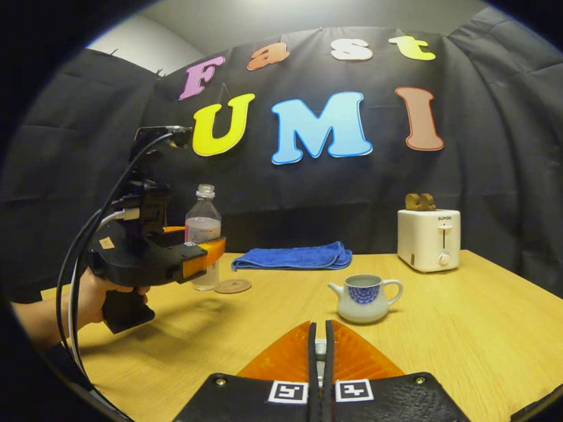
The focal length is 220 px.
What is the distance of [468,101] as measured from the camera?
493mm

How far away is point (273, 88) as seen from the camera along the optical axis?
74.9 centimetres

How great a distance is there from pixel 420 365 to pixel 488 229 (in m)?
0.650

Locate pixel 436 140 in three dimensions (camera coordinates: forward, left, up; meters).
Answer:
(0.568, -0.508, 0.290)

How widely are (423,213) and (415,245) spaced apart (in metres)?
0.086

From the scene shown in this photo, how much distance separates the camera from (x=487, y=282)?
0.876ft

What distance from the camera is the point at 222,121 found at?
0.808 meters

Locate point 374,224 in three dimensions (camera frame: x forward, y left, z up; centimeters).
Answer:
(63.7, -29.2, -4.6)

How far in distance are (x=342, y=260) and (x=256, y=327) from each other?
1.187ft

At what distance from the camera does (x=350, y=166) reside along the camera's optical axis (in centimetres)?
65.6

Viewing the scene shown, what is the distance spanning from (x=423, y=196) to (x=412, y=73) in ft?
2.013

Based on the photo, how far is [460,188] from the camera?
0.543 m

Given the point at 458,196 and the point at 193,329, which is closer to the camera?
the point at 193,329

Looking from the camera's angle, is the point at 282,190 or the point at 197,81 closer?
the point at 282,190

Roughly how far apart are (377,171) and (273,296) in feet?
1.697

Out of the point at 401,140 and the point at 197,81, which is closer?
the point at 401,140

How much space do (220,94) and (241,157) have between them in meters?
0.404

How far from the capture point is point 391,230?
24.44 inches

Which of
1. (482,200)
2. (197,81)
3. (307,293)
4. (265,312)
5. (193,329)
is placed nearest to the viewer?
(193,329)

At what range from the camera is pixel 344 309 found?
26.5 cm

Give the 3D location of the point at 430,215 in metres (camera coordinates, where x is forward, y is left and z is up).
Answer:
(0.390, -0.319, -0.004)

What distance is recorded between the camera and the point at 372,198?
0.637 meters

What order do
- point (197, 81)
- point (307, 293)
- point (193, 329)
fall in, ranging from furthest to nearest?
1. point (197, 81)
2. point (307, 293)
3. point (193, 329)
